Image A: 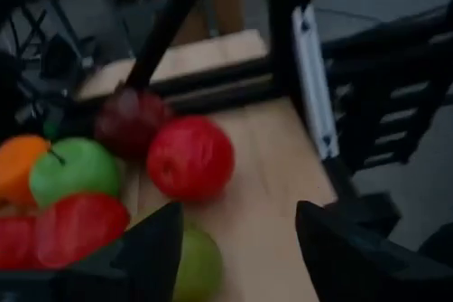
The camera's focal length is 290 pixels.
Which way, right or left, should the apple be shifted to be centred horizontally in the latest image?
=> Right
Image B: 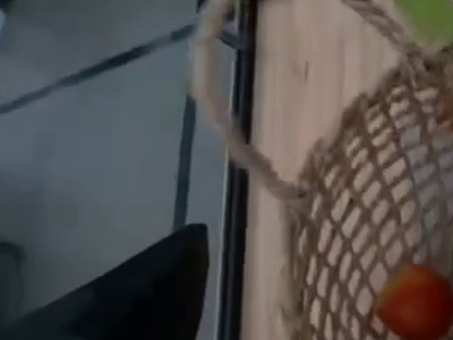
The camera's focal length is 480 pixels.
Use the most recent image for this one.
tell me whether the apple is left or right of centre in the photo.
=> Right
